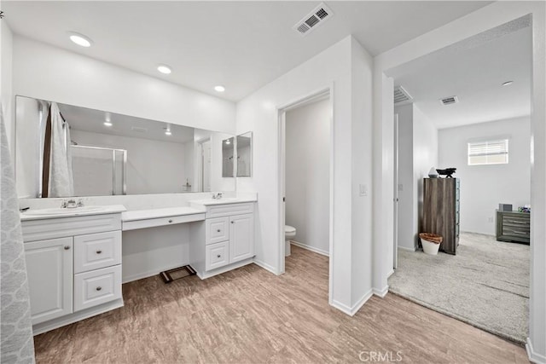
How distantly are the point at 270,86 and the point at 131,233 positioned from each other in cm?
249

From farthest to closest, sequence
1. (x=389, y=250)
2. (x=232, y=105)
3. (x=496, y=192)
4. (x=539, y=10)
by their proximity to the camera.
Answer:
(x=496, y=192), (x=232, y=105), (x=389, y=250), (x=539, y=10)

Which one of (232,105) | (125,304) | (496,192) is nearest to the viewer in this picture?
(125,304)

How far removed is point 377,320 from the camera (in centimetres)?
172

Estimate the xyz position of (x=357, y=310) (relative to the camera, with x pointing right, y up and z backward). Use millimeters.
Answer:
(774, -1175, -1859)

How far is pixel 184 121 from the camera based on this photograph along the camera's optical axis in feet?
9.18

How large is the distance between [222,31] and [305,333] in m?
2.61

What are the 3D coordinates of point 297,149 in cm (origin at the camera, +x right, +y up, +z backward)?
(45, 60, -376)

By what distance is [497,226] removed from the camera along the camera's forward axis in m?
4.13

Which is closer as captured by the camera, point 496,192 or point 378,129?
point 378,129

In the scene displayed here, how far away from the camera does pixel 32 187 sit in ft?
6.11

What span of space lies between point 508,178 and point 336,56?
5.09 metres

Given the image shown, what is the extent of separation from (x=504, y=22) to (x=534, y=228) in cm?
144

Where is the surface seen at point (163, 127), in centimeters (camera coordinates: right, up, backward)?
(-141, 70, -262)

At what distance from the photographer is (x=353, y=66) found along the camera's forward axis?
184 cm

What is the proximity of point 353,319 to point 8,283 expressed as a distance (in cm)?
224

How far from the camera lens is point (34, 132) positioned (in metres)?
1.90

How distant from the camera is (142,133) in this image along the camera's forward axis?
2496mm

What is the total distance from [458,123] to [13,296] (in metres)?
6.79

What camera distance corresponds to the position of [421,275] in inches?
98.1

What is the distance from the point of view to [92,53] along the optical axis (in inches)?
81.2

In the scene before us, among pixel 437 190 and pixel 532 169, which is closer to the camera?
pixel 532 169

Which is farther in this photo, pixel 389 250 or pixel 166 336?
pixel 389 250
